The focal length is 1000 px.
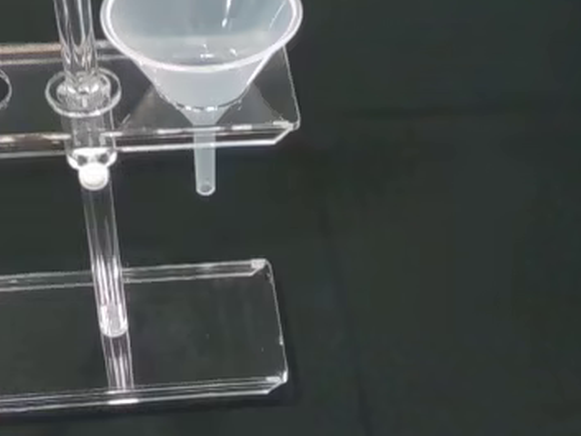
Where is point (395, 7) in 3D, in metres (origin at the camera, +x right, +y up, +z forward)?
(0.090, 0.181, 0.868)

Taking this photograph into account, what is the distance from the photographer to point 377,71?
799mm

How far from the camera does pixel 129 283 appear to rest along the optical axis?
623 mm

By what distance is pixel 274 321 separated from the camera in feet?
1.99

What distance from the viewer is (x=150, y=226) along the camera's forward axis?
2.176 feet

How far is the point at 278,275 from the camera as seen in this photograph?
63.5 cm

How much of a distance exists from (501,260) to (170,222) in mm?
215

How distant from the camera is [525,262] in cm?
65.4

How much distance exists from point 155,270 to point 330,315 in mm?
114

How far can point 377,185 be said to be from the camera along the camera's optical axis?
2.304 ft

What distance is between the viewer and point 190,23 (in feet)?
1.57

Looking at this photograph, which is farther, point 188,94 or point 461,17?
point 461,17

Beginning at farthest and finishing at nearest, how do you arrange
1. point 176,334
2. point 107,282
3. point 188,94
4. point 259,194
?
1. point 259,194
2. point 176,334
3. point 107,282
4. point 188,94

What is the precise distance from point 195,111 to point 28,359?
0.685 ft

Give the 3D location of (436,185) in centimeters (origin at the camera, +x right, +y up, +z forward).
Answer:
(10.1, 2.3, 70.5)

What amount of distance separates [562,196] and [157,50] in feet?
1.13

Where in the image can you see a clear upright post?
(76, 7)

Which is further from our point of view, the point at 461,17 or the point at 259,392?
the point at 461,17
